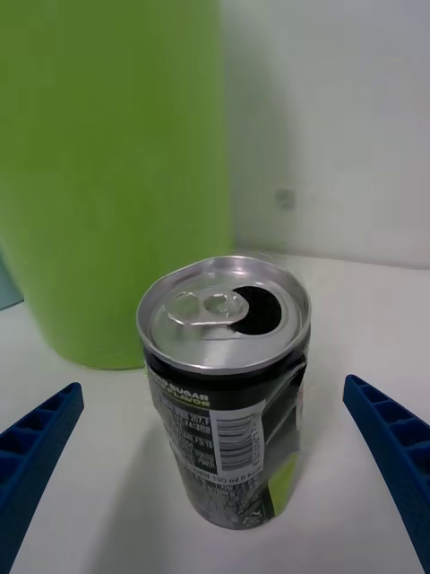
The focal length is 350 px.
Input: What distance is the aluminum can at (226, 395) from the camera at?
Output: About 3.6 in
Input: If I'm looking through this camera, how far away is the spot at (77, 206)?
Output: About 6.3 in
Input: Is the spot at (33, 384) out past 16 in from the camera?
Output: No
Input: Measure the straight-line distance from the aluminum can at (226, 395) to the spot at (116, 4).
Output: About 5.4 in
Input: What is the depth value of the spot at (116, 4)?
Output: About 4.9 in
